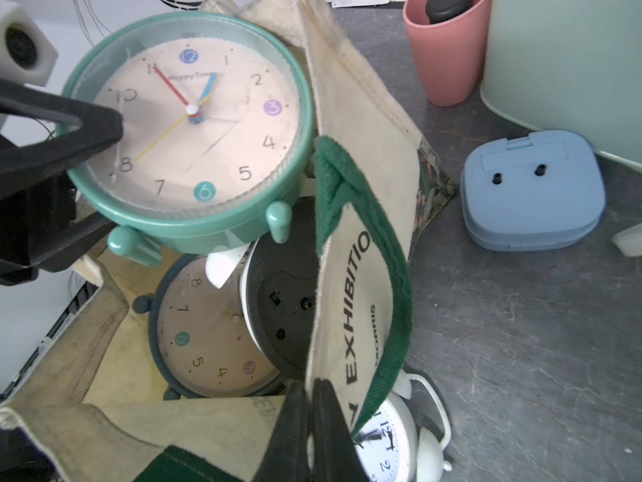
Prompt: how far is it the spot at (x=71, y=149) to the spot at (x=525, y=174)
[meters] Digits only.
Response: 0.300

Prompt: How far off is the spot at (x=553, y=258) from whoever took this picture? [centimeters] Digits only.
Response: 23.6

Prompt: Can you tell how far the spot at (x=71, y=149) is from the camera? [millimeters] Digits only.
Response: 106

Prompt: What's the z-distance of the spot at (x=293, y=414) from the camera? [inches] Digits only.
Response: 3.0

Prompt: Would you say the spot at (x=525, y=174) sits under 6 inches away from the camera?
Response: No

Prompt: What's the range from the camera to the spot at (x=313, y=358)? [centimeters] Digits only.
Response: 8.5

